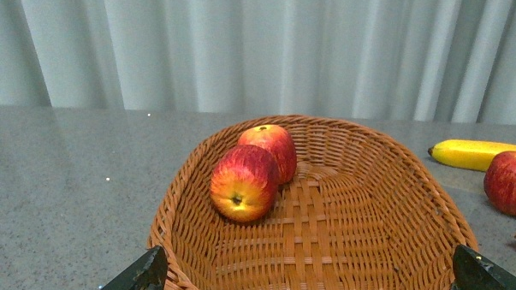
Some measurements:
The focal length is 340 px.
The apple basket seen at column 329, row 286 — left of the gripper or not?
no

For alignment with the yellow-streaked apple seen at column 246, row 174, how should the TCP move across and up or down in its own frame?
Aligning the claw with the yellow-streaked apple seen at column 246, row 174 in the gripper's own frame takes 3.3 centimeters to the left and 8.1 centimeters down.

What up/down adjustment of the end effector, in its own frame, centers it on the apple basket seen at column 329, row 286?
Roughly 13.9 centimeters down.

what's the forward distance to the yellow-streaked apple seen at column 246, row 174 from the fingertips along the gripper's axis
Roughly 19.3 centimeters.

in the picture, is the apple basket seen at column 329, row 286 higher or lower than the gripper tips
The apple basket seen at column 329, row 286 is lower in the picture.

